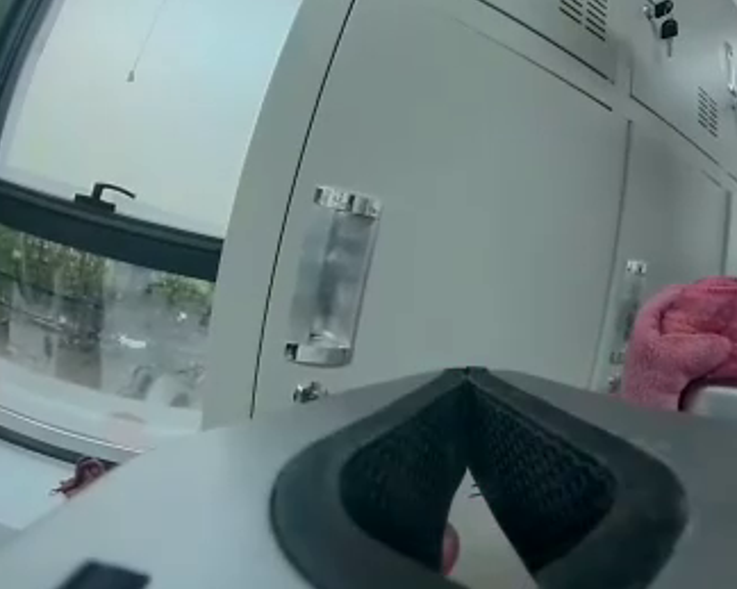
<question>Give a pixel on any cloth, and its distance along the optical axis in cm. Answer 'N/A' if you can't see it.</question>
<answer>(x=697, y=330), 12.0 cm</answer>
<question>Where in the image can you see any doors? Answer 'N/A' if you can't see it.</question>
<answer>(x=453, y=196)</answer>
